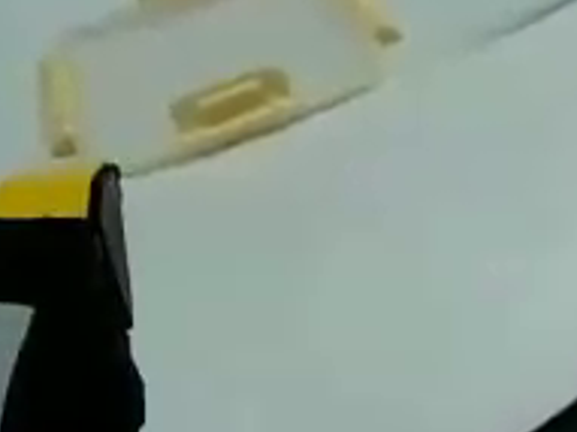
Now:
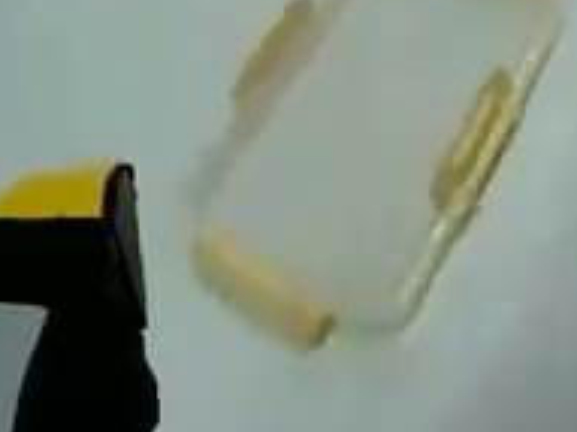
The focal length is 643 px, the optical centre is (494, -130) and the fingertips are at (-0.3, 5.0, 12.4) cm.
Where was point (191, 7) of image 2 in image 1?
out of view
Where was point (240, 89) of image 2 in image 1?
out of view
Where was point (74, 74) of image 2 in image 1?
out of view
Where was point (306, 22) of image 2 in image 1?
out of view
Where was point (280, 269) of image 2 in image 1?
[76, 102]
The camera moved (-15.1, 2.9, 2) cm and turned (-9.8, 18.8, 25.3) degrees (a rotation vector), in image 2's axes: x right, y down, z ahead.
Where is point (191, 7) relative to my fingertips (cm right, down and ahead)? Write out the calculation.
In image 1: out of view, so can't triangulate
Estimated depth ≈ 30.2 cm
Right of the camera ≈ -15.7 cm
Down from the camera ≈ 7.1 cm
From the fingertips = (right, down, depth) − fingertips = (-15.7, 7.1, 30.2) − (-0.3, 5.0, 12.4) = (-15.4, 2.1, 17.8) cm
Is that point where the fingertips would close? no
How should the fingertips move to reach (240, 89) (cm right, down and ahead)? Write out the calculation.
In image 1: out of view, so can't triangulate
Estimated depth ≈ 24.2 cm
Right of the camera ≈ -10.6 cm
Down from the camera ≈ 9.1 cm
From the fingertips = (right, down, depth) − fingertips = (-10.6, 9.1, 24.2) − (-0.3, 5.0, 12.4) = (-10.3, 4.1, 11.8) cm
Is that point where the fingertips would close? no
